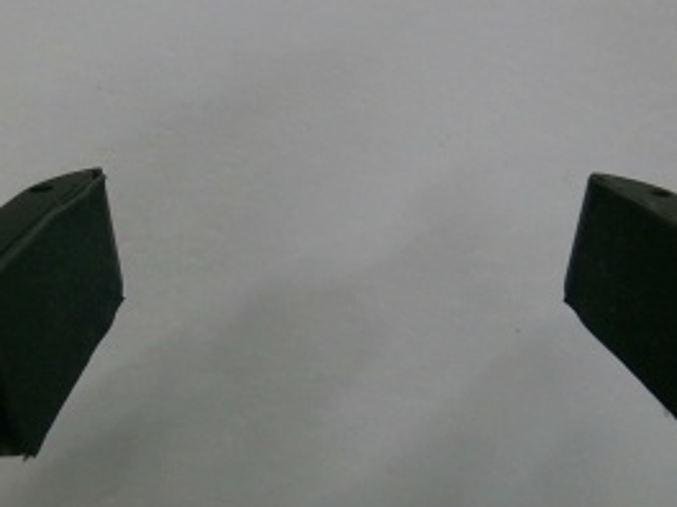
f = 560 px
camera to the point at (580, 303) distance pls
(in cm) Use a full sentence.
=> The photo places the point at (580, 303) at a depth of 9.7 cm.
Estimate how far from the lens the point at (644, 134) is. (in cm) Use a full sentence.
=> The estimated depth of the point at (644, 134) from the camera is 16.7 cm.
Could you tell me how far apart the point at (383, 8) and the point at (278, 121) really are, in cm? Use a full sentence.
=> The straight-line distance between the point at (383, 8) and the point at (278, 121) is 5.6 cm.
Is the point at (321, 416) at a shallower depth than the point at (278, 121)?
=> yes
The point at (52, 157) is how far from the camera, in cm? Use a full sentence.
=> The distance from the camera to the point at (52, 157) comes out to 14.3 cm.
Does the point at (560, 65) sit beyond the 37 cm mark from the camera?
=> no
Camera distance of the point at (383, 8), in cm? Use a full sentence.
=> The distance from the camera to the point at (383, 8) comes out to 17.8 cm.
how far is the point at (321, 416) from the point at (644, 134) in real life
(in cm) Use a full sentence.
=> Measured in 3D, the distance from the point at (644, 134) to the point at (321, 416) is 12.6 cm.
